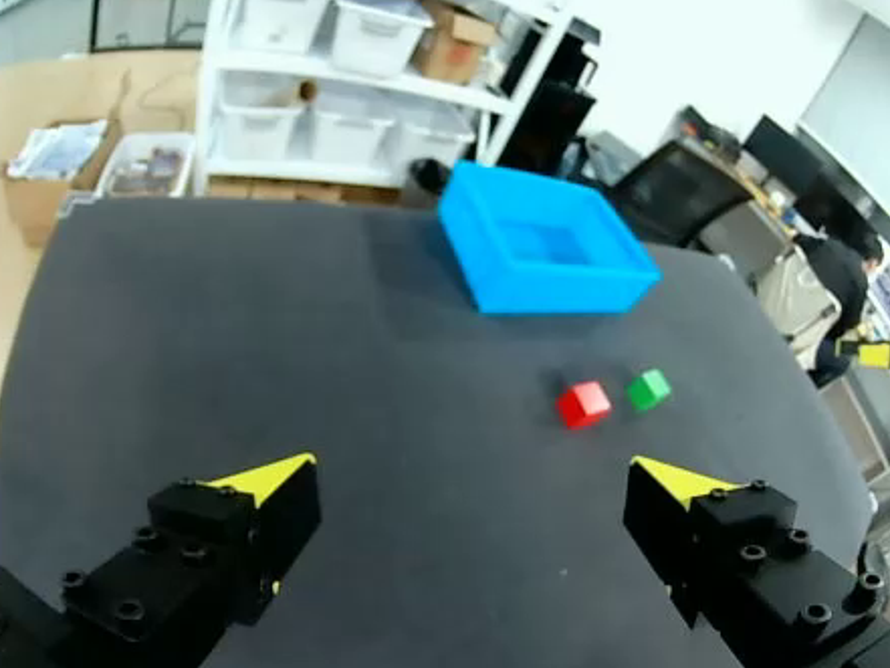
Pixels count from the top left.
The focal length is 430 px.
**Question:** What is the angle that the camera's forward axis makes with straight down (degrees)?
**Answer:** 44 degrees

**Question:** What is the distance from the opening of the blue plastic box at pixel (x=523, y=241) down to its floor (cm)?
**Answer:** 6.8 centimeters

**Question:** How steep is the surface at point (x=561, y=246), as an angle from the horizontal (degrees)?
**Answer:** 3 degrees

